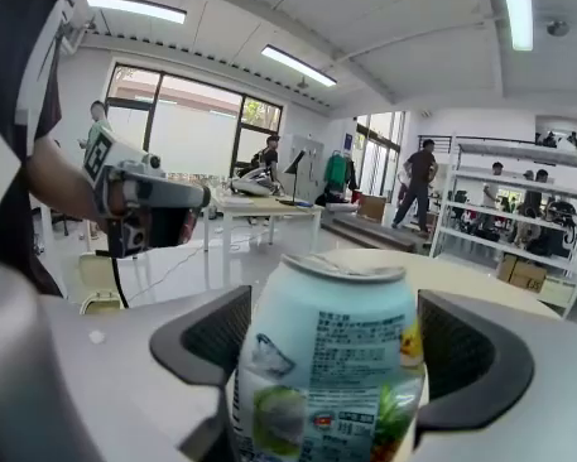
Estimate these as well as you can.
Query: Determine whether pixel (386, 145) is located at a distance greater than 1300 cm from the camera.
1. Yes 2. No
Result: 2. No
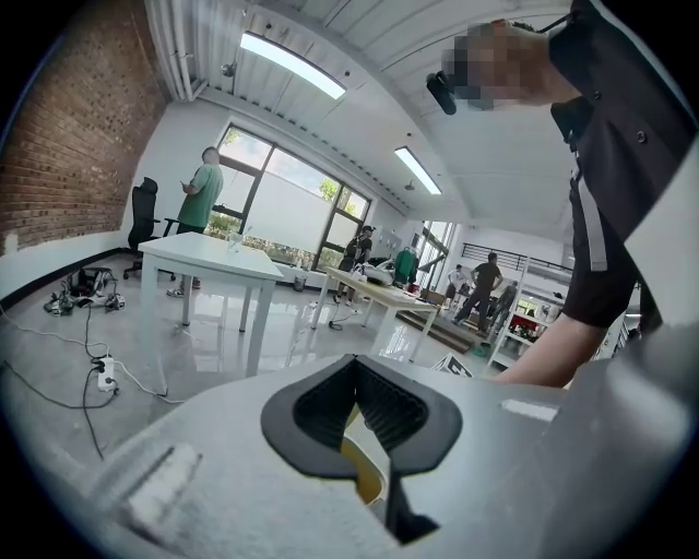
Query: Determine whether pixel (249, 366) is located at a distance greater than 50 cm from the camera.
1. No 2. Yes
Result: 2. Yes
